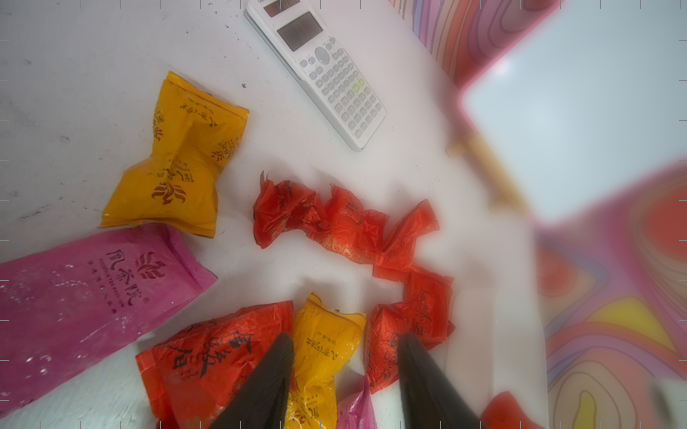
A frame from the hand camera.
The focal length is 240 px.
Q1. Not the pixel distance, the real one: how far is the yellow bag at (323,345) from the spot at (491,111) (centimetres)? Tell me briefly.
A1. Looks like 37.8 centimetres.

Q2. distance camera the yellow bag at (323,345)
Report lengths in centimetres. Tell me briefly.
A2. 18.5 centimetres or so.

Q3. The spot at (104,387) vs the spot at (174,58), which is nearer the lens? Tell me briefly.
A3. Should be the spot at (104,387).

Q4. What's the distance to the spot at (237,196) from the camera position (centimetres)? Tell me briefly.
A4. Maybe 20.1 centimetres.

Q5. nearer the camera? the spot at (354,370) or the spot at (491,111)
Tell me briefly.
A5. The spot at (354,370) is closer.

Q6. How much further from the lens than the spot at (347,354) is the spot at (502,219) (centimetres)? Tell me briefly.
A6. That's about 31.5 centimetres.

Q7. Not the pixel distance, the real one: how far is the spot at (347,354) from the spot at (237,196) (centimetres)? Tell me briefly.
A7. It's about 15.0 centimetres.

